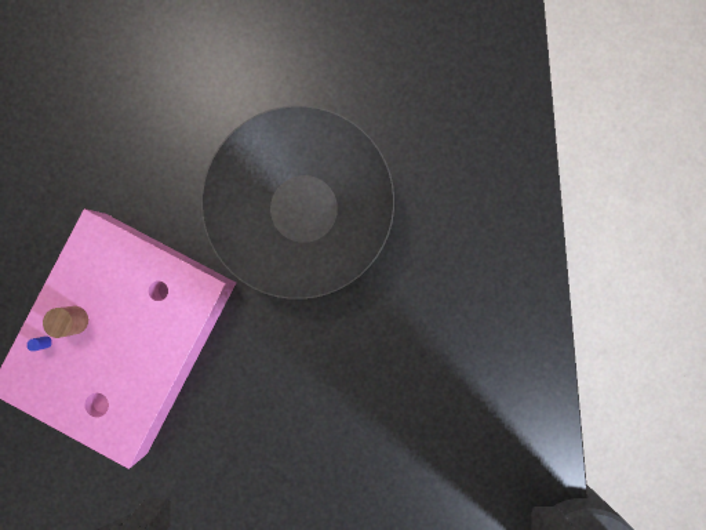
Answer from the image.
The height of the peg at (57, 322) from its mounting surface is 2.0 centimeters.
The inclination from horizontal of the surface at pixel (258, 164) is 37°.
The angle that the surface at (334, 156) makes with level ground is 37°.
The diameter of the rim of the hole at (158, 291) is 1.7 centimeters.
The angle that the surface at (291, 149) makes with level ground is 36°.
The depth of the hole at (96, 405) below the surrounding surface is 1.1 centimeters.
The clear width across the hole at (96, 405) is 2.1 centimeters.
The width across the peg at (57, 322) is 2.4 centimeters.
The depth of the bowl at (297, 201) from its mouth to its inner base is 3.9 centimeters.
